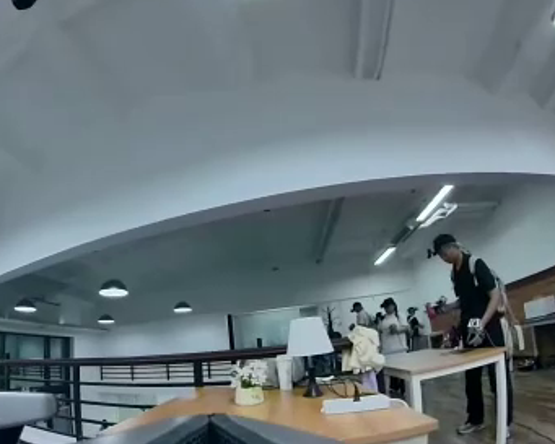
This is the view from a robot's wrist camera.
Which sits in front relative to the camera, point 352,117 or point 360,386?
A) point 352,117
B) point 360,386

B

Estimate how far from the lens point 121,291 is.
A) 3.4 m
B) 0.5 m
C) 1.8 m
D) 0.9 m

A

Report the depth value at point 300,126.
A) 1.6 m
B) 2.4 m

B

